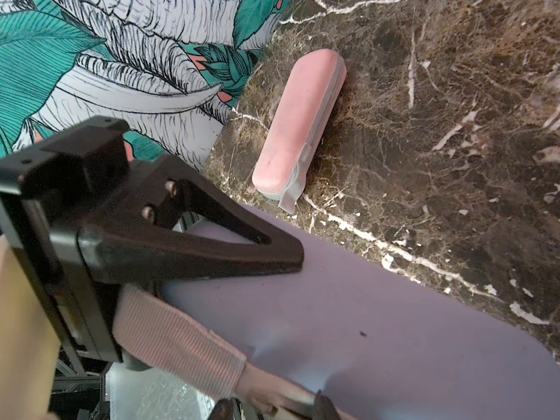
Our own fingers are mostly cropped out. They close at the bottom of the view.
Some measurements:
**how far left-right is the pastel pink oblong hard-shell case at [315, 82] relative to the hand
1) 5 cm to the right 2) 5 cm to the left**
1) 5 cm to the right

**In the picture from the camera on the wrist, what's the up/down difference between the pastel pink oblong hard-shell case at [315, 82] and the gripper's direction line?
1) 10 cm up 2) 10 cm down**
1) 10 cm up

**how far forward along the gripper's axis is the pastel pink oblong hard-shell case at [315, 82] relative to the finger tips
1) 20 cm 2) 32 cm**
2) 32 cm

